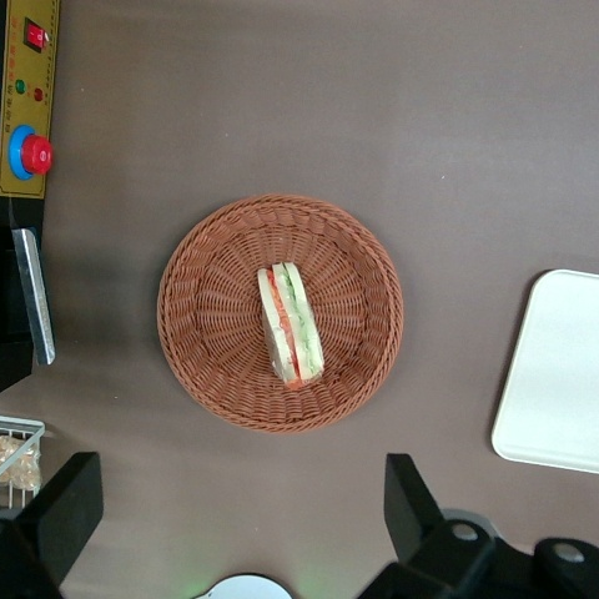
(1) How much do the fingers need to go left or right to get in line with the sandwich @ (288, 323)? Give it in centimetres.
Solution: Right 2.1 cm.
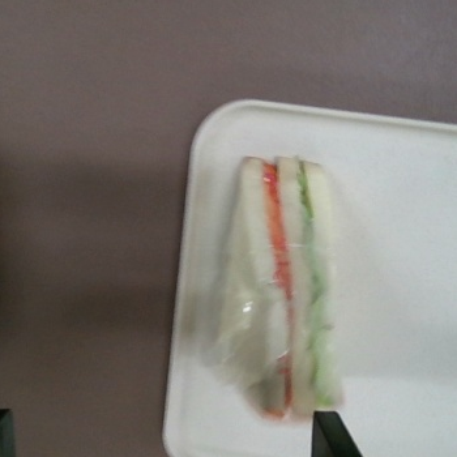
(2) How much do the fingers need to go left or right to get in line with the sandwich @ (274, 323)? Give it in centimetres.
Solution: Right 5.1 cm.
